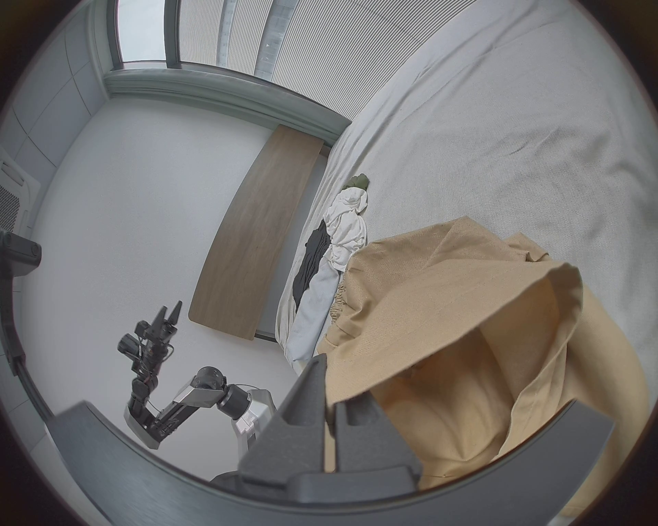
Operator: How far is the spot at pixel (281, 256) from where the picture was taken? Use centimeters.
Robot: 105.1
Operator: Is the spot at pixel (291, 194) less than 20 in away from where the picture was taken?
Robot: no
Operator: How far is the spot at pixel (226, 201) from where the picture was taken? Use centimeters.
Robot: 100.9
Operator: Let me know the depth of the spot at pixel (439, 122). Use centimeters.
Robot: 25.8
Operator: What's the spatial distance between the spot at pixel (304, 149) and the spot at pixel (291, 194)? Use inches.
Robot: 16.4
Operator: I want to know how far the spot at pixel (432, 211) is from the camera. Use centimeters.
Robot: 24.2
